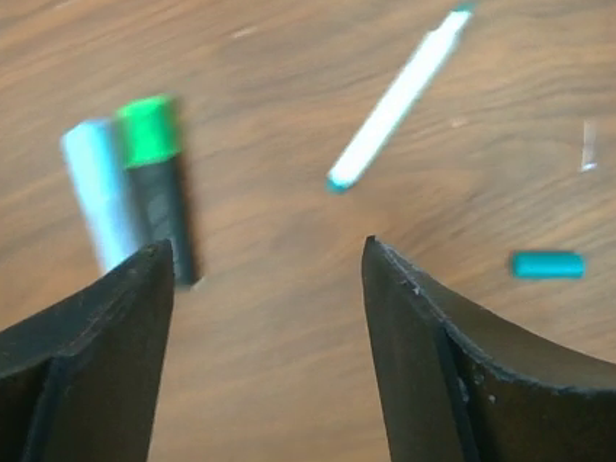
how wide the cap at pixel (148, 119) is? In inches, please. 1.1 inches.
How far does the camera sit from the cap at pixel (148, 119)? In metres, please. 0.302 metres.
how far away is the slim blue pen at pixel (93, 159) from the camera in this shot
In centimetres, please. 30.9 centimetres.
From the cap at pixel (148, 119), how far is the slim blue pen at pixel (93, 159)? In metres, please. 0.038 metres.
